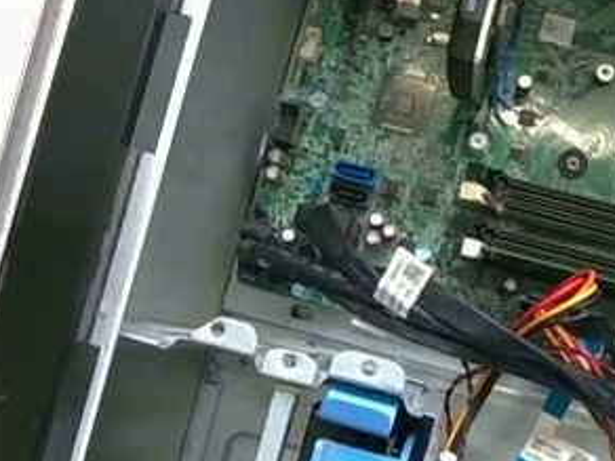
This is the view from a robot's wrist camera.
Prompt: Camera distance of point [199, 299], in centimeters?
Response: approx. 31.2 cm

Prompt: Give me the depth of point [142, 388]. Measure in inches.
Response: approx. 11.3 in

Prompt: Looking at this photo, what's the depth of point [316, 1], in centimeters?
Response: approx. 35.3 cm

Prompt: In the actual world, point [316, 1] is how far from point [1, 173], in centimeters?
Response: approx. 15.7 cm

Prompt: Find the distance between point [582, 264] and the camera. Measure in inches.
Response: approx. 12.1 in

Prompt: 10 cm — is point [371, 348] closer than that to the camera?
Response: no

